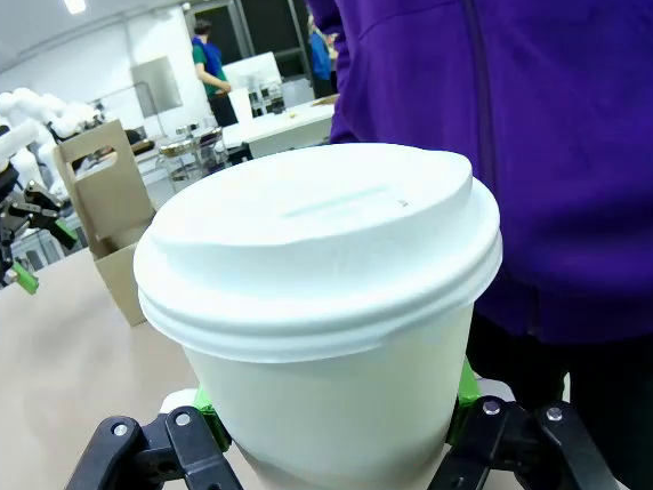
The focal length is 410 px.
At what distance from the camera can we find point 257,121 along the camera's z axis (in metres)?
1.874

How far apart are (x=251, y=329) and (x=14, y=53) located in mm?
6315

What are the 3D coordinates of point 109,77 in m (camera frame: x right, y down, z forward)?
(-3.099, -2.411, 5.047)

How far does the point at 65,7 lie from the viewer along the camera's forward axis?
3.431 m

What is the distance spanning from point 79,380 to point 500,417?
418 mm

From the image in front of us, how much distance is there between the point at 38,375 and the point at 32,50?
6.211 m

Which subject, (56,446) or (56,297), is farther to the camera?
(56,297)

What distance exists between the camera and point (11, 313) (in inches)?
22.35

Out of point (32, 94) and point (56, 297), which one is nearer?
point (56, 297)

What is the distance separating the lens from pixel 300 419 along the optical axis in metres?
0.080

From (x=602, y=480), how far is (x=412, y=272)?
6.2 centimetres

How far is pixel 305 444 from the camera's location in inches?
3.35

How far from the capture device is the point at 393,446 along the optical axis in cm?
8.8

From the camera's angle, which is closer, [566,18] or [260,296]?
[260,296]

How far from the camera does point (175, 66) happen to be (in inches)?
214.03

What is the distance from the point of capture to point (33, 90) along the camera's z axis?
4.588 metres

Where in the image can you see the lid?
[313,235]

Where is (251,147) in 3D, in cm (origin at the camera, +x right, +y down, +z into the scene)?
(-27.6, -36.0, 149.8)
